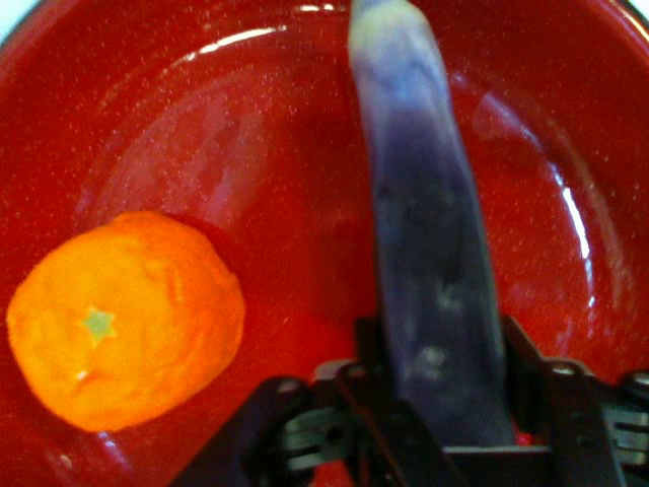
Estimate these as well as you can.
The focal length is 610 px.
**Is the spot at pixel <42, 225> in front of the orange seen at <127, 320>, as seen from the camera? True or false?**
False.

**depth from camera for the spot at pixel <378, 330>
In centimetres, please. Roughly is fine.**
16 centimetres.

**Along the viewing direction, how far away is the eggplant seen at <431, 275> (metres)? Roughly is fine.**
0.16 metres.

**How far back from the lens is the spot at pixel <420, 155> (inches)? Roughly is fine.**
6 inches.

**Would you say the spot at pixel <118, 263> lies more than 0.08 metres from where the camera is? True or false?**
True.

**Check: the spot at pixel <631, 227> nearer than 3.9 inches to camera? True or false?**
False.

